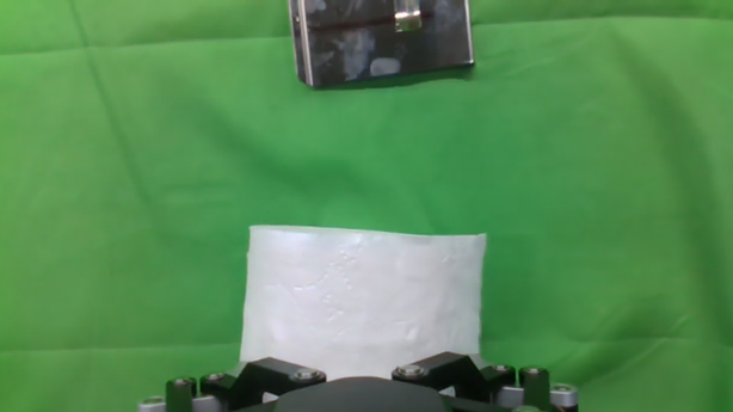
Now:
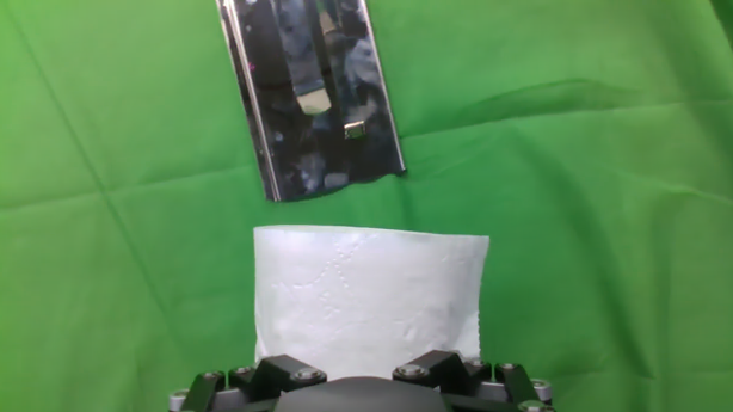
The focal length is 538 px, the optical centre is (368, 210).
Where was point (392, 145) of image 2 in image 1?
[462, 29]
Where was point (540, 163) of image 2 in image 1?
[641, 75]
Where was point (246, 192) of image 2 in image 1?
[269, 70]
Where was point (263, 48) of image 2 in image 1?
out of view
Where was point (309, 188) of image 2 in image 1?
[351, 73]
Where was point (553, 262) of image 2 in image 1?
[640, 198]
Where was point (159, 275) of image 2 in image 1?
[148, 160]
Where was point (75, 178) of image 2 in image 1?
[54, 27]
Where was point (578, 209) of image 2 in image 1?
[680, 138]
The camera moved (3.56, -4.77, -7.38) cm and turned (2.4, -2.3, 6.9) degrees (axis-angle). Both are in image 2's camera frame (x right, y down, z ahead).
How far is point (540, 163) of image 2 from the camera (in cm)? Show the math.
Match in image 1: (641, 75)
Lens distortion: small
With the camera's turn undone = (641, 75) rotated by (-2.4, 2.3, -6.9) degrees = (648, 63)
Disparity in x = 648 - 540 = 108 px
Pixels from centre = 648 - 368 = 280 px
Depth = (focal length · move right - pixels from centre · move ahead) / disparity = (538 · 3.56 - 280 · (-7.38)) / 108 = (1915.28 - (-2066.4)) / 108 = 3981.68 / 108 = 36.9 cm
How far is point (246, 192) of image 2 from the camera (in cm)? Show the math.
Match in image 1: (269, 70)
Lens distortion: small
With the camera's turn undone = (269, 70) rotated by (-2.4, 2.3, -6.9) degrees = (278, 106)
Disparity in y = 106 - 192 = -86 px
Pixels from centre = 106 - 210 = -104 px
Depth = (focal length · move down - pixels from centre · move ahead) / disparity = (538 · (-4.77) - (-104) · (-7.38)) / (-86) = (-2566.26 - 767.52) / (-86) = -3333.78 / (-86) = 38.8 cm
